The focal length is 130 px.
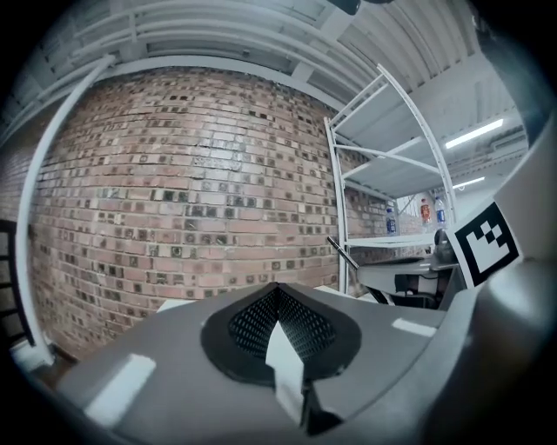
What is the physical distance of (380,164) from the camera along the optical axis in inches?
24.43

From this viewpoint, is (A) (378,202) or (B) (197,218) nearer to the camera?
(B) (197,218)

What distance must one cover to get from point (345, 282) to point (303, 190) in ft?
2.002

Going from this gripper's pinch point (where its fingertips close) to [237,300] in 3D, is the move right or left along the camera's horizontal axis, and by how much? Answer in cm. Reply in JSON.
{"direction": "left", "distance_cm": 3.5}

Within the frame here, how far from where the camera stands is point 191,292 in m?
0.454

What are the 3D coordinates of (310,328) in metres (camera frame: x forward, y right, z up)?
(0.065, 0.019, -0.065)

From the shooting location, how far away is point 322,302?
0.073m

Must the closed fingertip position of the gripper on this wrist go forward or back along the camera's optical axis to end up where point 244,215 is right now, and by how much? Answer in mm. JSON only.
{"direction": "forward", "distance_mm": 485}

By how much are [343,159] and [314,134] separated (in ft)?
1.053

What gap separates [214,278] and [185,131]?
748mm

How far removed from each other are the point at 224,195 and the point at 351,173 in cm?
76.9

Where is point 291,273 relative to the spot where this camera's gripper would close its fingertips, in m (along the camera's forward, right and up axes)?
(0.531, 0.055, -0.214)

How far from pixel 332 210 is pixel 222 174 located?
0.676m

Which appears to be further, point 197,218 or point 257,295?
point 197,218

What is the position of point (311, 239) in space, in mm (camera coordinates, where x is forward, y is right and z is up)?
(718, 181, -104)

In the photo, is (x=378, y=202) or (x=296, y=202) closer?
(x=296, y=202)

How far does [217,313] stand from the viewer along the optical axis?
59 mm

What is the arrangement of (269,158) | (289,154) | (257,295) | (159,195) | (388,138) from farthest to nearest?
(388,138) > (289,154) > (269,158) > (159,195) > (257,295)

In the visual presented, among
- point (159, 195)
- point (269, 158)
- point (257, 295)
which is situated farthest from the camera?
point (269, 158)

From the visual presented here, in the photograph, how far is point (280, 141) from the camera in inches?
29.27

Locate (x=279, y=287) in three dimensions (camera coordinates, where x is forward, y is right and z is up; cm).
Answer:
(9.9, 0.1, -5.3)

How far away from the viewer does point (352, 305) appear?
6.5cm

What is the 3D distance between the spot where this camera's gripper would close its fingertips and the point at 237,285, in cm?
52.0

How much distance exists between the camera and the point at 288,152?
2.465 ft

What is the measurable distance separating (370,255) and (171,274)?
1.291 metres

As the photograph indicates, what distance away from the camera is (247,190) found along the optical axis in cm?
61.7

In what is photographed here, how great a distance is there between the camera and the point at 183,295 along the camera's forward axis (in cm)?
43.8
